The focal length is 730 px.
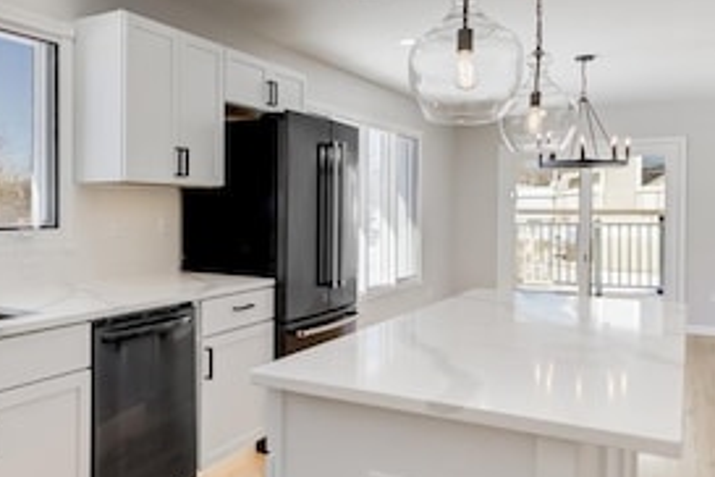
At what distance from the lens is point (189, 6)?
406cm

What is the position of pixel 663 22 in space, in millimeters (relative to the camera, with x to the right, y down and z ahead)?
(1873, -1364, 4862)

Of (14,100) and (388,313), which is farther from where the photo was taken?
(388,313)

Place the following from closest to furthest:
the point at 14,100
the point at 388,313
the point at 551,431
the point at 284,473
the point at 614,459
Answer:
1. the point at 551,431
2. the point at 284,473
3. the point at 614,459
4. the point at 14,100
5. the point at 388,313

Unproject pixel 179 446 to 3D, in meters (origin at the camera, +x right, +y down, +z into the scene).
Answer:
(-0.77, 0.88, 3.07)

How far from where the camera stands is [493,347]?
212cm

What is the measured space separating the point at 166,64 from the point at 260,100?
0.80 meters

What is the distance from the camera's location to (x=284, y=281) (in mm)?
3742

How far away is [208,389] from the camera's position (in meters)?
3.26

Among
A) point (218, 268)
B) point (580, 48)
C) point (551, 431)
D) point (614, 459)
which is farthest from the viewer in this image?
point (580, 48)

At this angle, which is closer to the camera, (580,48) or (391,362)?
(391,362)

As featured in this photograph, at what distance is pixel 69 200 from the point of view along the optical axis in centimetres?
326

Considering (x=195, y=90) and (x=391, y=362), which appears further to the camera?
(x=195, y=90)

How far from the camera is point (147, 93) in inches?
128

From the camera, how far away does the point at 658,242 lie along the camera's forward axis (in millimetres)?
8361

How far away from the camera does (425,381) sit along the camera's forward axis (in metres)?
1.70

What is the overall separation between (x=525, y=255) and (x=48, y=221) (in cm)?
654

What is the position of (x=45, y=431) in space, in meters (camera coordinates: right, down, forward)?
(-1.08, 0.66, 2.42)

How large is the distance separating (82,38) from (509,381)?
2.53 metres

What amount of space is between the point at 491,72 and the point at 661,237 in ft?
22.0

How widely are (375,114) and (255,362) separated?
355cm

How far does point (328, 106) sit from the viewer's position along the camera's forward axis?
5.79m

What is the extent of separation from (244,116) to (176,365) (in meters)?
1.72
